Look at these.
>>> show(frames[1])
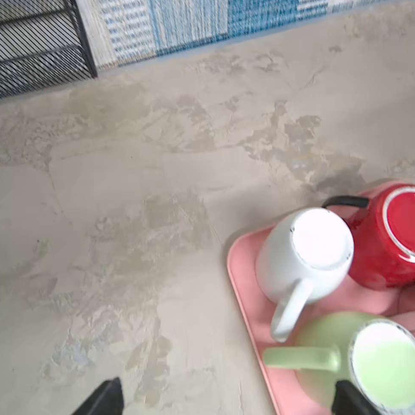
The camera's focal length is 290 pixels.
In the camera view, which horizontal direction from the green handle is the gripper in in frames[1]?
left
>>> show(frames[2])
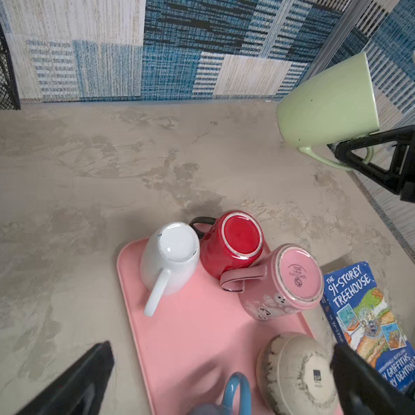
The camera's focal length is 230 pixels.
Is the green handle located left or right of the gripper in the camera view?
right
